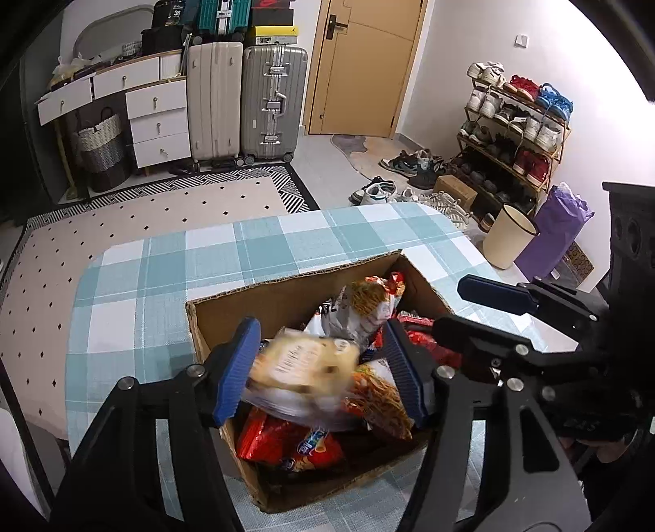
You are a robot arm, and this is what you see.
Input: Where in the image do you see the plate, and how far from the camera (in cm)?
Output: can't see any plate
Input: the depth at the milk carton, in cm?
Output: milk carton not found
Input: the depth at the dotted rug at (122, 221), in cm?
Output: 111.1
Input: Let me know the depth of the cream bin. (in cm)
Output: 118.9
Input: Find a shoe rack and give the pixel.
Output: (516, 122)
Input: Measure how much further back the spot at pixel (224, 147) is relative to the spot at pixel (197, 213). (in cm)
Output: 21.6
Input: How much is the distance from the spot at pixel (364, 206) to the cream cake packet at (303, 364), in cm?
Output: 41.6
